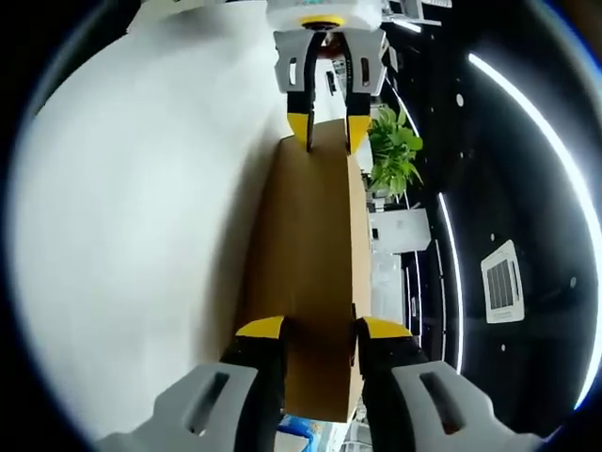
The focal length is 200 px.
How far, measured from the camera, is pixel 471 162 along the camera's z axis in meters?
2.42

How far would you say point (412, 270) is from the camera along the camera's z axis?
5.38 metres

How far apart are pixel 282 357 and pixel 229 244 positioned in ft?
0.35

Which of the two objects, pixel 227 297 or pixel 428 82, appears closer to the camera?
pixel 227 297

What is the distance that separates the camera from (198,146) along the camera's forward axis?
0.12 m

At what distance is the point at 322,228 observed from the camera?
14.6 centimetres

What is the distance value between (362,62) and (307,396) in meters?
0.26

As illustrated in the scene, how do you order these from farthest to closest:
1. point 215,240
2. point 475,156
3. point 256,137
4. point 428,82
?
point 428,82
point 475,156
point 256,137
point 215,240

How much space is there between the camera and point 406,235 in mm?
5474

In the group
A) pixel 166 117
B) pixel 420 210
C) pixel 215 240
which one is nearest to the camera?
pixel 166 117

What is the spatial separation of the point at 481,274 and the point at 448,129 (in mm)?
2770

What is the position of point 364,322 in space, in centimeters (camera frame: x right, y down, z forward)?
(2.8, 5.2, 10.0)

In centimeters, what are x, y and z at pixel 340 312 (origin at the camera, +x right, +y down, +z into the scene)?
(1.6, 4.9, 11.2)

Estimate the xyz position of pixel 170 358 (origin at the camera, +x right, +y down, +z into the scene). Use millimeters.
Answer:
(-88, 79, 78)

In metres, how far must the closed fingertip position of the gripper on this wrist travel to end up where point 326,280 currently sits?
0.02

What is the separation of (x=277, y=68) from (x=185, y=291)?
7.88 inches

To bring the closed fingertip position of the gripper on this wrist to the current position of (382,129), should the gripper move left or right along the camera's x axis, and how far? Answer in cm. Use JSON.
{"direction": "right", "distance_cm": 24.5}

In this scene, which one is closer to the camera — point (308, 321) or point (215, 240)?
point (308, 321)

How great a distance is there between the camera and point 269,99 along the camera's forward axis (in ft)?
0.76

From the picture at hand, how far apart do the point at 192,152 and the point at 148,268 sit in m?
0.09

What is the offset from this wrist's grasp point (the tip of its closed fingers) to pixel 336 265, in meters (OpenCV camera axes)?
(0.003, -0.032, 0.001)

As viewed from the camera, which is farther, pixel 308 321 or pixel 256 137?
pixel 256 137

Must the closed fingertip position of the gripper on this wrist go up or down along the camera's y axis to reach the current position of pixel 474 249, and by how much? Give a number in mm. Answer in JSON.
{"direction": "down", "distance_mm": 285}

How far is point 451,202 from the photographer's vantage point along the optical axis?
3400 millimetres

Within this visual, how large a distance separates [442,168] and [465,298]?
2777mm

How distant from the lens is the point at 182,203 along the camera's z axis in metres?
0.11

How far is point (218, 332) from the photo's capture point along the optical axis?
12.4cm
